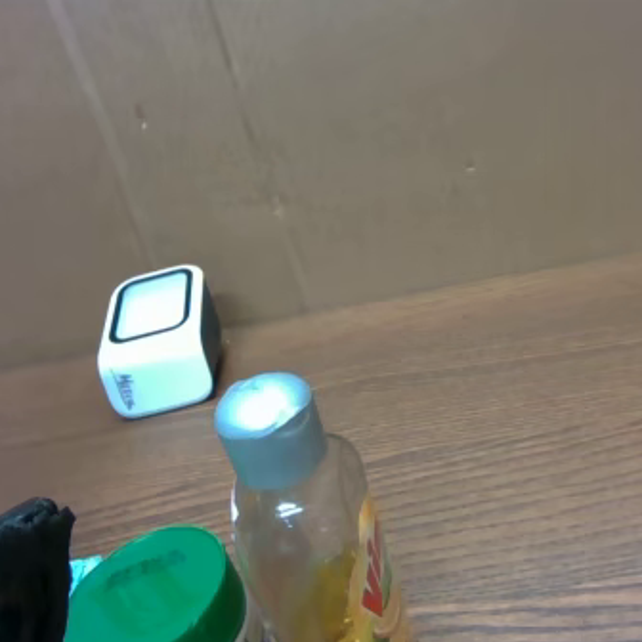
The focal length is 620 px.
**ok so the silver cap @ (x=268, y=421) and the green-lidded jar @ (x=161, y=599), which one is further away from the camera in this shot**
the green-lidded jar

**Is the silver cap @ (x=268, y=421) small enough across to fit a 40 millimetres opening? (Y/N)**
Y

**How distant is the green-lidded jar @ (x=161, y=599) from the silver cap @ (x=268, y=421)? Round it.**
11 centimetres

